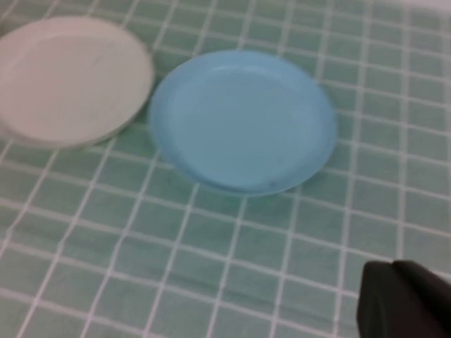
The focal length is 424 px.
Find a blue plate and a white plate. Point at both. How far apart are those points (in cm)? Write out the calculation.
Blue plate: pixel (243, 120), depth ≈ 45.6 cm
White plate: pixel (69, 77), depth ≈ 46.9 cm
Difference across the image ≈ 19.5 cm
Depth difference = 46.9 - 45.6 = 1.3 cm
Total distance = √(difference across the image² + depth difference²) = √(19.5² + 1.3²) = 19.5 cm
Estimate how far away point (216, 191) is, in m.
0.410
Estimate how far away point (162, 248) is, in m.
0.379
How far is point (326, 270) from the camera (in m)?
0.376
